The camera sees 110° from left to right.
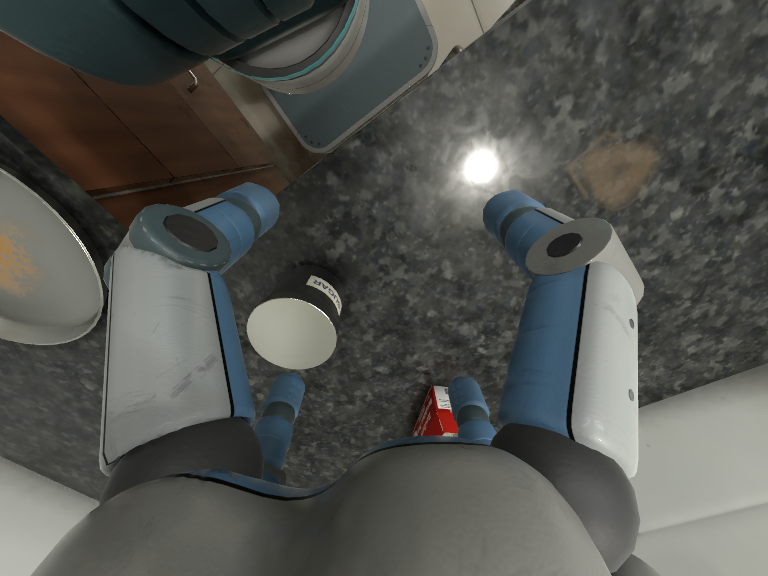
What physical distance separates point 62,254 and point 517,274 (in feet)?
1.886

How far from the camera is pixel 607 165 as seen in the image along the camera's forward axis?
0.294 meters

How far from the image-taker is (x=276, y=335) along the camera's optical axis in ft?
0.929

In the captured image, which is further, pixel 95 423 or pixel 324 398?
pixel 95 423

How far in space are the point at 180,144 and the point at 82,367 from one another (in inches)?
17.19

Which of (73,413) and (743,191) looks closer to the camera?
(743,191)

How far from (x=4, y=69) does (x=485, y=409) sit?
646mm

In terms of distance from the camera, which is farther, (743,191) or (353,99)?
(353,99)

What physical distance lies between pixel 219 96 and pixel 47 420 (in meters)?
0.886

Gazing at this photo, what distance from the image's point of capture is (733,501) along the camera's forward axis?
1.135 ft

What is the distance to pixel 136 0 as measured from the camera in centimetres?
6.9

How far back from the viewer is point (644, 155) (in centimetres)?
28.9

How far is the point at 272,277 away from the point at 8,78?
394 mm

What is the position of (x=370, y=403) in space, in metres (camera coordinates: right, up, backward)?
(-0.023, -0.198, -0.466)

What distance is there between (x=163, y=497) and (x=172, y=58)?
12.4 cm

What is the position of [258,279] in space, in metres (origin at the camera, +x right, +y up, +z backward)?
(-0.165, 0.011, -0.357)

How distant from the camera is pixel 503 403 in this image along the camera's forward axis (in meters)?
0.056

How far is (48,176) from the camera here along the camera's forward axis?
29.9 cm

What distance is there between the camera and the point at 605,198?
1.016 feet

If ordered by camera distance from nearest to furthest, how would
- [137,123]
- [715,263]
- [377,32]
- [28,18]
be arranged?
[28,18] < [715,263] < [137,123] < [377,32]

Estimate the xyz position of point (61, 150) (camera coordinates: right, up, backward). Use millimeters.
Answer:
(-406, 173, -342)

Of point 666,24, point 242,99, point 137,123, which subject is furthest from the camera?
point 242,99

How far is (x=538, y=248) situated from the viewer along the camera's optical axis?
0.079 m
